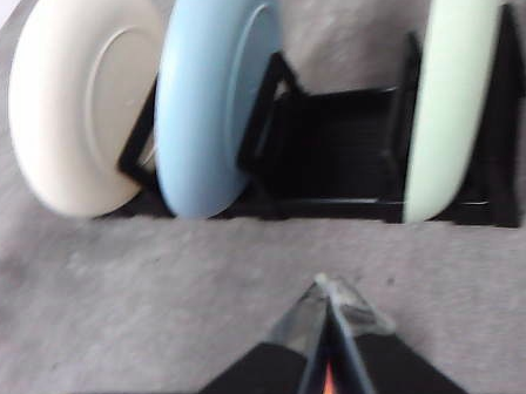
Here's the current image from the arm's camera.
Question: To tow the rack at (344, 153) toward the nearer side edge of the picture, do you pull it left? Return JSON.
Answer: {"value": "no"}

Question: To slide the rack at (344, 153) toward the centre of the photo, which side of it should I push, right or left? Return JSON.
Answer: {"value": "right"}

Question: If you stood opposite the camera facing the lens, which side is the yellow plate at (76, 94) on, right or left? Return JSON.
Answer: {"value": "right"}

